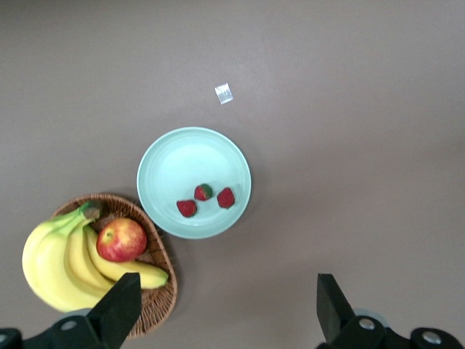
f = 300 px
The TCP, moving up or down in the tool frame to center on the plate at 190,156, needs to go 49 millimetres up.
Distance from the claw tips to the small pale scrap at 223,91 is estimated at 410 millimetres.
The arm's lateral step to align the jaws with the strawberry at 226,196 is 29 millimetres to the left.
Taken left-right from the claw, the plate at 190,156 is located 94 millimetres to the left.
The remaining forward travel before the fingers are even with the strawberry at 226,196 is 358 millimetres.
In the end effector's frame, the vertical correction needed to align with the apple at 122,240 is 86 millimetres down.
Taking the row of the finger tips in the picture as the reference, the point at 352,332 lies below it.
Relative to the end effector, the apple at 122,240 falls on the left.
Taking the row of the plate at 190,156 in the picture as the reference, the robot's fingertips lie below it.
